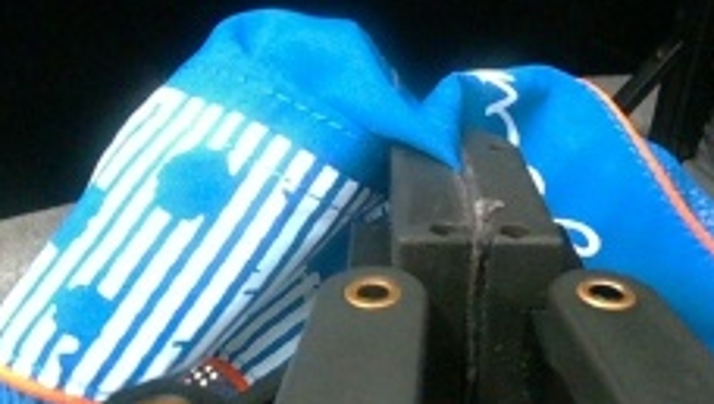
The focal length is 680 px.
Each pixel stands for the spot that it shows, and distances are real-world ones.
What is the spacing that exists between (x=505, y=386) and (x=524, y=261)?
1.7 cm

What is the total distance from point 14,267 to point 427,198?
132.2 centimetres

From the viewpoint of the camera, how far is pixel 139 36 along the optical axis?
1.09 m

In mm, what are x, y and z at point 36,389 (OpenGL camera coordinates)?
(-44, -26, -97)

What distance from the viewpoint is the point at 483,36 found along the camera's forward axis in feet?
4.19

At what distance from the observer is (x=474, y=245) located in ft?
0.27

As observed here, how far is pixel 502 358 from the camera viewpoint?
0.09 meters

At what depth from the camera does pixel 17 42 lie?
40.85 inches

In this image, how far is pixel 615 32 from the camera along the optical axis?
136.3 cm

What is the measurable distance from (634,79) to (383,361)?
1.46 meters

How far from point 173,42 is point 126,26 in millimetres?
78

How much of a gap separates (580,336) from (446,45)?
1.25m

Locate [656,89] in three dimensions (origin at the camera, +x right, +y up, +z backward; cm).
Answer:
(66.3, 25.0, -146.9)

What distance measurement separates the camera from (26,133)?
3.768 feet

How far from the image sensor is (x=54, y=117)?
1144 mm

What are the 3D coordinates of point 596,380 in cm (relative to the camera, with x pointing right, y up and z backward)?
(2.2, -1.6, -6.3)

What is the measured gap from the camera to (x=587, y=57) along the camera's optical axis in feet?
4.54

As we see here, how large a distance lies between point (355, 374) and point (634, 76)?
4.823ft
